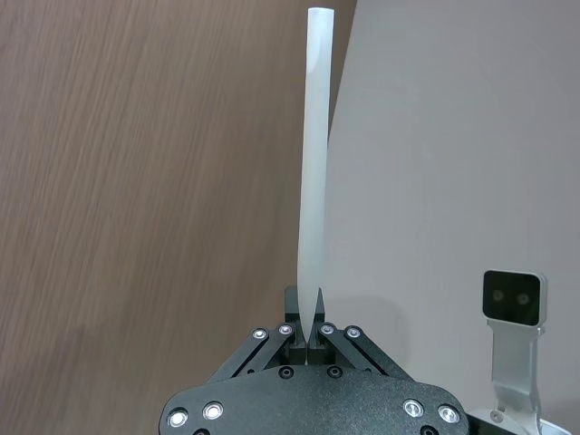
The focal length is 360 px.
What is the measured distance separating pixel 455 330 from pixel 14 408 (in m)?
0.69

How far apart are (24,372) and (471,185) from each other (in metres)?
0.74

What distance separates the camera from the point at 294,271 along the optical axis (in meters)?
0.78

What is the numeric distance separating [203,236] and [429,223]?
0.49 meters

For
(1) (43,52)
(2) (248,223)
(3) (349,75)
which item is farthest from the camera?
(3) (349,75)

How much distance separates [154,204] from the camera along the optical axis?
14.13 inches

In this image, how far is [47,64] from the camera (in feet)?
0.80

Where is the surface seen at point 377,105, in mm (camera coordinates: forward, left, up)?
(798, -198, 255)

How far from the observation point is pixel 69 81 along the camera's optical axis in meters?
0.26

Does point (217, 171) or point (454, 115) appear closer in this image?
point (217, 171)

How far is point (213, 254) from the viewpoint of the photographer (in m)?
0.47

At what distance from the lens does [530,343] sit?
0.906ft

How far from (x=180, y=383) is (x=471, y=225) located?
59.3 cm

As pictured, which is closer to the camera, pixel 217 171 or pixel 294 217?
pixel 217 171

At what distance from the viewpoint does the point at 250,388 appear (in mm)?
125

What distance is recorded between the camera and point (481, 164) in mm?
706

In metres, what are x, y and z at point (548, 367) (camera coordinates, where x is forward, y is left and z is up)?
(0.620, -0.456, -0.260)

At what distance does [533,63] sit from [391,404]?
809mm

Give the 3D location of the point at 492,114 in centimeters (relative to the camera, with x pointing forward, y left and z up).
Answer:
(70.7, -40.7, 20.9)

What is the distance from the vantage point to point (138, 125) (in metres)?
0.32

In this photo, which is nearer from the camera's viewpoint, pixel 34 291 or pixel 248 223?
pixel 34 291

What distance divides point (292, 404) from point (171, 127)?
0.31m

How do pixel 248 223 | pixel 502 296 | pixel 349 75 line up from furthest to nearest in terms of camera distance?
1. pixel 349 75
2. pixel 248 223
3. pixel 502 296
